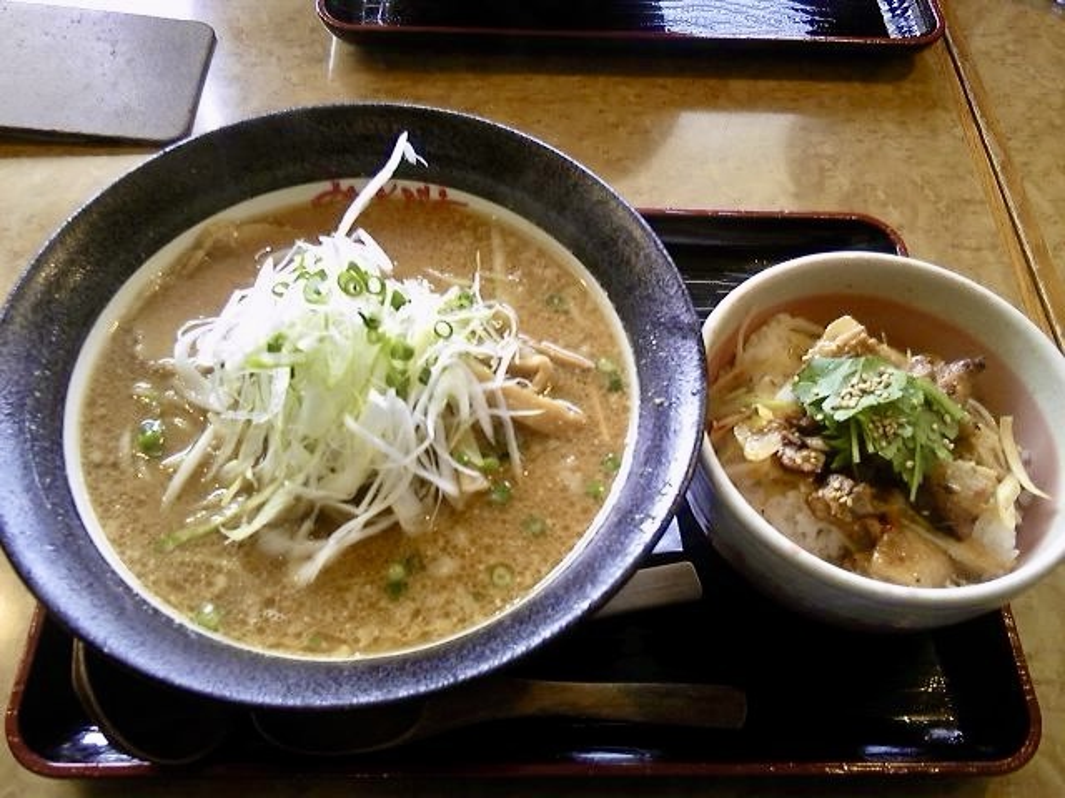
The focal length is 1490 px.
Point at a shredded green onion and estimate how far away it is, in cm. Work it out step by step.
Pixel: (343, 394)
Edges: (167, 537), (480, 291)
Apparent span = sqrt((480 - 167)^2 + (537 - 291)^2) = 398 px
True span ≈ 12.1 cm
Distance from the camera = focal length * true span / apparent span = 1490 * 12.1 / 398 = 45.3 cm
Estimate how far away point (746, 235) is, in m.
0.569
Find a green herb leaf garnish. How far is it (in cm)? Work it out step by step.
Pixel: (879, 414)
Edges: (796, 376), (952, 449)
Apparent span = sqrt((952 - 796)^2 + (449 - 376)^2) = 172 px
True span ≈ 5.3 cm
Distance from the camera = focal length * true span / apparent span = 1490 * 5.3 / 172 = 45.9 cm
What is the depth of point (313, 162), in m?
0.509
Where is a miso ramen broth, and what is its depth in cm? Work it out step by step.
Pixel: (390, 561)
Edges: (95, 511), (629, 376)
Apparent span = sqrt((629 - 95)^2 + (511 - 376)^2) = 551 px
True span ≈ 16.8 cm
Distance from the camera = focal length * true span / apparent span = 1490 * 16.8 / 551 = 45.4 cm
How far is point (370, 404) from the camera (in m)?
0.445
